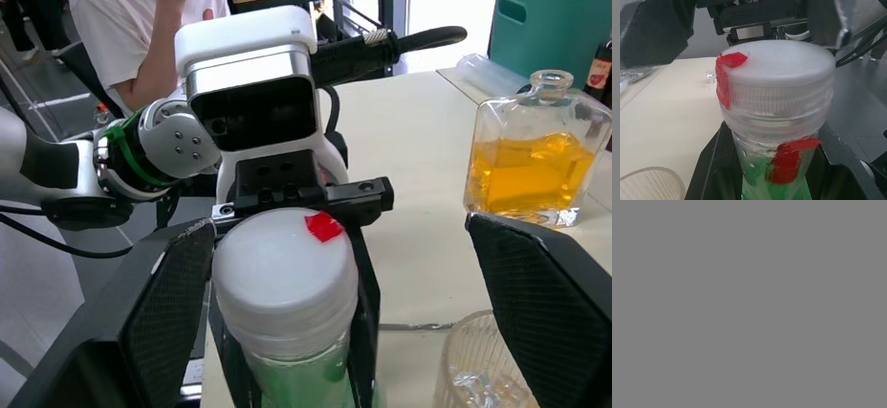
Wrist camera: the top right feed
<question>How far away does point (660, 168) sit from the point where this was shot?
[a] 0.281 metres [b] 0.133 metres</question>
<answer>[b]</answer>
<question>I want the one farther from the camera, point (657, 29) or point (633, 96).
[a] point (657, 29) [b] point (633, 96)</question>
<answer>[b]</answer>
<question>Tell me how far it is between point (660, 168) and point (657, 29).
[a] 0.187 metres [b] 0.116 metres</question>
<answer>[b]</answer>
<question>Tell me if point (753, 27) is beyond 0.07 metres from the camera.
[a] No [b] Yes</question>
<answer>[b]</answer>
